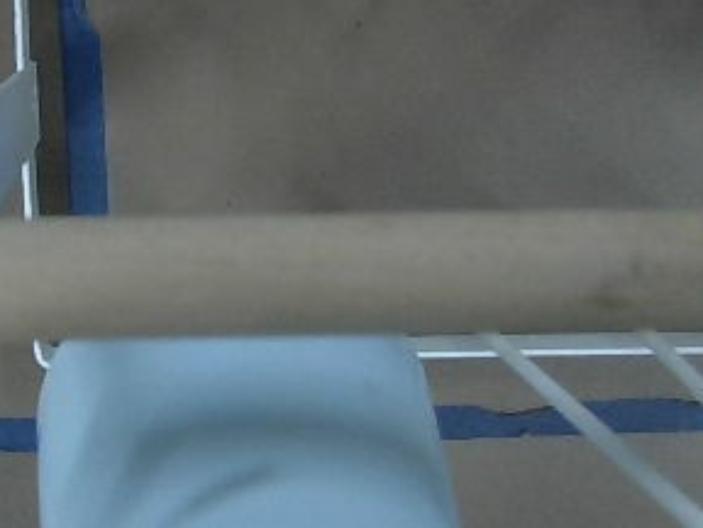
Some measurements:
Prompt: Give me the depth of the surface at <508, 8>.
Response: 293 mm

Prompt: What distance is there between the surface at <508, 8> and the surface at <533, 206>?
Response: 51 mm

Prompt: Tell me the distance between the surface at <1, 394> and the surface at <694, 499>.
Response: 195 mm

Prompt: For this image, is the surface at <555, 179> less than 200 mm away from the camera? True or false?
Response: false

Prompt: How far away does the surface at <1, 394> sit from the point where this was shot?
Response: 294 mm

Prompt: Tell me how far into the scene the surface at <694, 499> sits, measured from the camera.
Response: 335 mm

